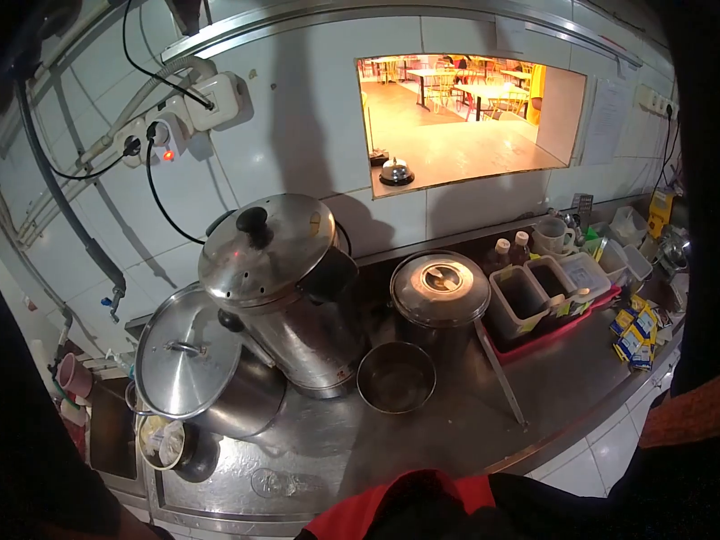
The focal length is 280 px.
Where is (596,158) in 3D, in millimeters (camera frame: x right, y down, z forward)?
(735, -360, 581)

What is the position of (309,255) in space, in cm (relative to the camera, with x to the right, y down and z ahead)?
(-6.6, -1.9, 35.8)

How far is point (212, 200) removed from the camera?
0.49 metres

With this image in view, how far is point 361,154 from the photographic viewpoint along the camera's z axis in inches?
19.77

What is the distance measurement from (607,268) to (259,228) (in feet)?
3.21

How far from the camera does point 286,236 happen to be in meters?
0.48

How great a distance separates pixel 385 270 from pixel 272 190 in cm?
38.9

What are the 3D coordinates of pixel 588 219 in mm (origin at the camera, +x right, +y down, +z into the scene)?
(747, -169, 673)

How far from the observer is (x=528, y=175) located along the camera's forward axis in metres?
0.61

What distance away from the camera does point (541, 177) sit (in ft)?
2.04

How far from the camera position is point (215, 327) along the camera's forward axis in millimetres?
505

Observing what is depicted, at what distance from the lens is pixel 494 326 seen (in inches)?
23.95

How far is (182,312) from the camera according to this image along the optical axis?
52.6 cm

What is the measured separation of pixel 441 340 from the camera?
1.941ft

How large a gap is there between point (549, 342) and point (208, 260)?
0.79 metres
